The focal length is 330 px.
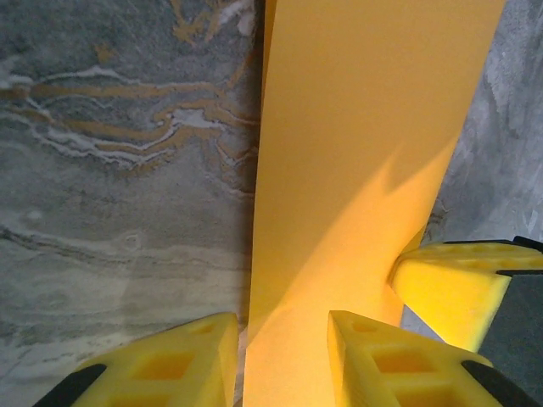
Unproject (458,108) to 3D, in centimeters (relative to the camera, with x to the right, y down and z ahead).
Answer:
(7.2, -3.8, 12.9)

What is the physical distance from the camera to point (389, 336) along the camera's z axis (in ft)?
0.240

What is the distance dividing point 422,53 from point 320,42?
0.044 metres

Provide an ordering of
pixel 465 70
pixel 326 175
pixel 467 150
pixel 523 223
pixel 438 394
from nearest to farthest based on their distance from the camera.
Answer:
pixel 438 394, pixel 326 175, pixel 465 70, pixel 467 150, pixel 523 223

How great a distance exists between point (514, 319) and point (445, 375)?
8.1 centimetres

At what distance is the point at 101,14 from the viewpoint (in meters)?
0.051

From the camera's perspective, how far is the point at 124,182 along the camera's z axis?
0.062 m

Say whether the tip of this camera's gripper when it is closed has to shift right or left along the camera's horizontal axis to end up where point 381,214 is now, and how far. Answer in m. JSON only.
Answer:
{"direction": "right", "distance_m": 0.037}

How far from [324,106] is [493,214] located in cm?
18.6

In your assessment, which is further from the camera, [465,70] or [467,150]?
[467,150]

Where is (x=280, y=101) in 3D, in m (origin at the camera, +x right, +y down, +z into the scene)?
(0.001, -0.023, 0.076)

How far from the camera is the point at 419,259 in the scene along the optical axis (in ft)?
0.452

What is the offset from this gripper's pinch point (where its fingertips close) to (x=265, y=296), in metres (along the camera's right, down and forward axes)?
(-0.004, -0.008, 0.003)

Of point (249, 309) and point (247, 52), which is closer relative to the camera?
point (247, 52)

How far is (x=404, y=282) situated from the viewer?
0.139 meters

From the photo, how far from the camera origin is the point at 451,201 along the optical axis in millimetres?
164

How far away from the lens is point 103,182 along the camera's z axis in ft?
0.195

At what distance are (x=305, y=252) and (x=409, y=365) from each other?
41 mm

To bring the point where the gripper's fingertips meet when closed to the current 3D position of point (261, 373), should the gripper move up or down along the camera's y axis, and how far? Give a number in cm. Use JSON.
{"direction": "down", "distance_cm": 2.0}

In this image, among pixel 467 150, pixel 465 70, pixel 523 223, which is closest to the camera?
pixel 465 70

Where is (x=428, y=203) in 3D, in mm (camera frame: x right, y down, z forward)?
(65, 0, 141)

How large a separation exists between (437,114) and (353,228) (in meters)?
0.053

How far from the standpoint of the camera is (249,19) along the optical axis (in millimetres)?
66

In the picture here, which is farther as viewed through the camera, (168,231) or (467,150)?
(467,150)

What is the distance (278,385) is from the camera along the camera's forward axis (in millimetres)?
117

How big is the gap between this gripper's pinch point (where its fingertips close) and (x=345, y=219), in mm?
40

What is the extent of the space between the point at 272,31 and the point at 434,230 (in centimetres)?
13.0
